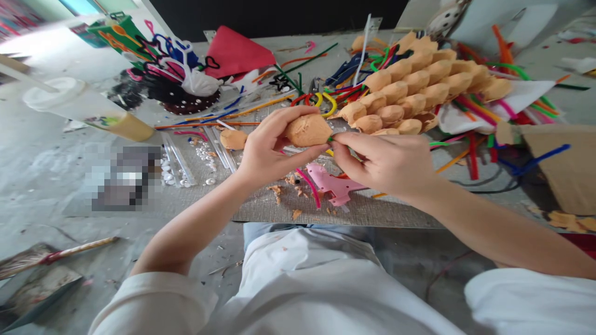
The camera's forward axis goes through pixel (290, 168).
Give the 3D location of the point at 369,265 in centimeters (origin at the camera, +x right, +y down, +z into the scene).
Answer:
(16.0, 26.0, 29.8)

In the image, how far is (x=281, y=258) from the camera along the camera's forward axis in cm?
36.1

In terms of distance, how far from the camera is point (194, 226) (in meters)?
0.196

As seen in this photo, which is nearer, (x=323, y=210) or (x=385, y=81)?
(x=323, y=210)

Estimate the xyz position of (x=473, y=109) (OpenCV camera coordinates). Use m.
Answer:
(0.360, -0.155, 0.290)

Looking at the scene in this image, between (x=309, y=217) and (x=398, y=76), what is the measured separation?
41.6 centimetres

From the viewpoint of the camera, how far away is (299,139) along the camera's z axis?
0.156m

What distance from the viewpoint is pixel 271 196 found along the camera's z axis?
0.266 m

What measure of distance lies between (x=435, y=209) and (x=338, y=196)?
0.364 feet

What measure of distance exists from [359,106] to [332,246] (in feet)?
1.431

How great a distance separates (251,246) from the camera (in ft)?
1.506

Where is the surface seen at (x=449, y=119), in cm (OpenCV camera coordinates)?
(32.5, -13.4, 30.1)

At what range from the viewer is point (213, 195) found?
198 millimetres

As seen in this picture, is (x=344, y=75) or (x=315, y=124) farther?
(x=344, y=75)

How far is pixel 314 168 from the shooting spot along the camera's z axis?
0.850ft

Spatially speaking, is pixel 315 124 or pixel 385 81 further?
pixel 385 81

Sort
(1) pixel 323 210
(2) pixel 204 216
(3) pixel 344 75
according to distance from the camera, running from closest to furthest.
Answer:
(2) pixel 204 216 → (1) pixel 323 210 → (3) pixel 344 75

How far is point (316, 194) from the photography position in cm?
24.1

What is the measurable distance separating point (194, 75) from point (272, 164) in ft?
1.262

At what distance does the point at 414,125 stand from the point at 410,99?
71 millimetres

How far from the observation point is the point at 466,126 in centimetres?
27.2

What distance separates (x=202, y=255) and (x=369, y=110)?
1430 mm

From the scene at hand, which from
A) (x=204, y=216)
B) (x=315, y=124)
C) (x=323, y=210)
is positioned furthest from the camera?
(x=323, y=210)
